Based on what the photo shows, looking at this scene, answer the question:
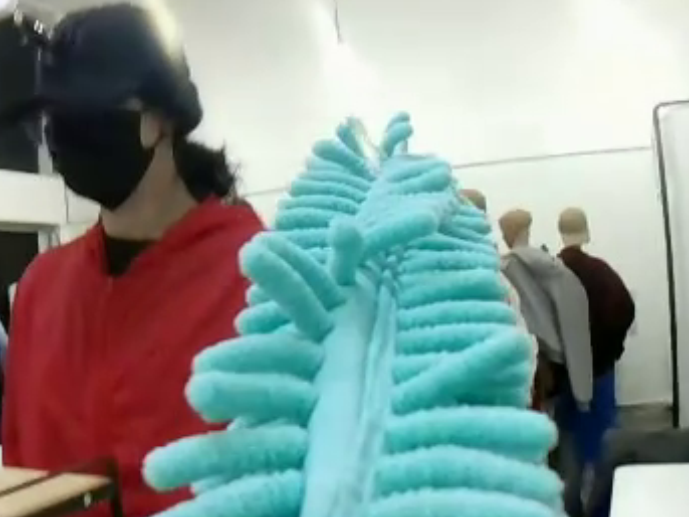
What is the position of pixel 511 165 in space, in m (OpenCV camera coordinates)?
(1.256, -0.714, 5.368)

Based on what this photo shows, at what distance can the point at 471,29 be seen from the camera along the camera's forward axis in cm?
545.3

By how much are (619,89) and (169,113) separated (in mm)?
5070

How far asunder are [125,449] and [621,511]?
1.000 metres

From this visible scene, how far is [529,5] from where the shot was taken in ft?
17.533

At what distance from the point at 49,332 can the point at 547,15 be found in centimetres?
527.0

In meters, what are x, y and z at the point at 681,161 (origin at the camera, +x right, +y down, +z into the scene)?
(1.828, -0.560, 3.638)

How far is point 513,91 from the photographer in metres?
5.387

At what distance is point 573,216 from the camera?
3.619 metres

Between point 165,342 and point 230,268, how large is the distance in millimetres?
109

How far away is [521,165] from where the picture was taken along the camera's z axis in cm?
535.0

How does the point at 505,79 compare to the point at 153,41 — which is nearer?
the point at 153,41

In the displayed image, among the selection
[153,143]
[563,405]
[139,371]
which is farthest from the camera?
[563,405]

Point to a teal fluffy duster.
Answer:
(356, 461)

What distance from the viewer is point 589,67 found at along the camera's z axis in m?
5.253

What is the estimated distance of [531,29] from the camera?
534.6cm

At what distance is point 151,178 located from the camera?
848mm
